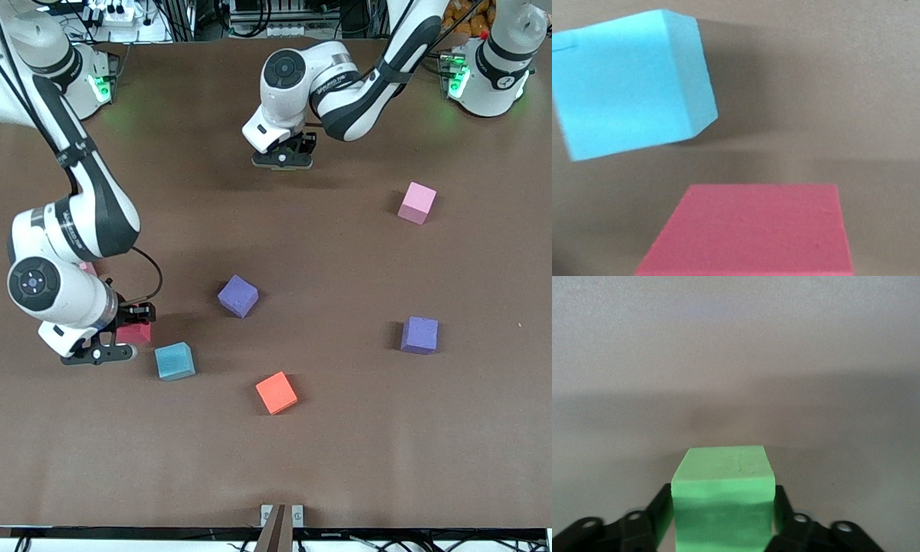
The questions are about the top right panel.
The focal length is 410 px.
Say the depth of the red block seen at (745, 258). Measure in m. That's 0.117 m.
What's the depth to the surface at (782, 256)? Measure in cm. 11.7 cm or so.
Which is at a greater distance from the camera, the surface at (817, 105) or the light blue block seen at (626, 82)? The more distant is the surface at (817, 105).
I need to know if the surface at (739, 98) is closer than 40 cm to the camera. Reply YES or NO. YES
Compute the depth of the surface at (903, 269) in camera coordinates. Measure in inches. Roughly 9.7 in from the viewpoint.
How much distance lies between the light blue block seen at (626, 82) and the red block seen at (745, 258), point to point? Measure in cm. Best guess: 11.1 cm.
